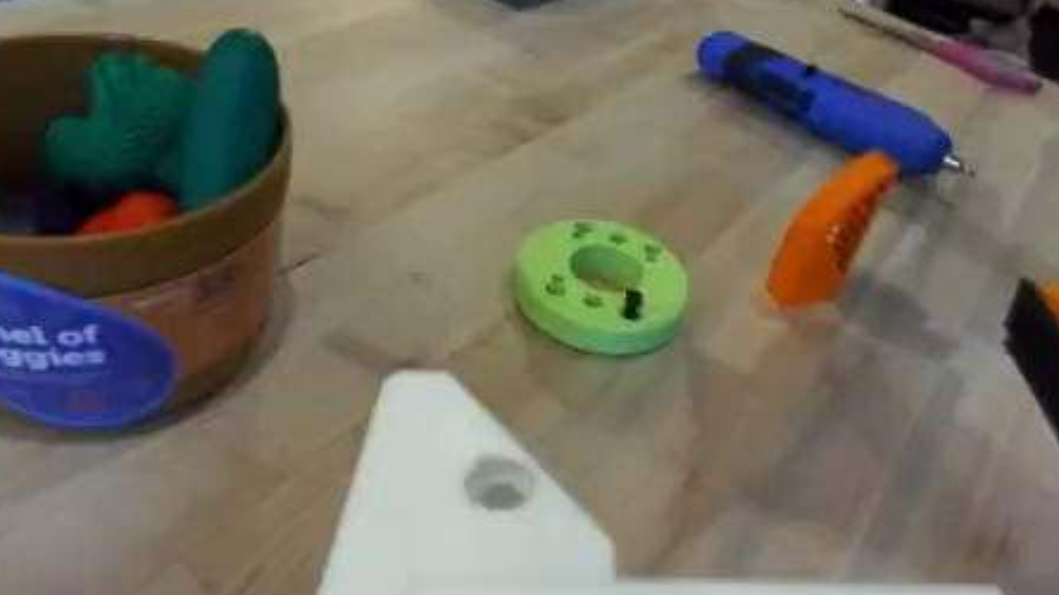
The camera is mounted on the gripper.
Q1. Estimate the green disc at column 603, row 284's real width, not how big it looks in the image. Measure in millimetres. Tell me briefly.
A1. Looks like 87 millimetres.

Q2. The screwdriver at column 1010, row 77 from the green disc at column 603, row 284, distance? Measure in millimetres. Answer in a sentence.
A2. My estimate is 578 millimetres.

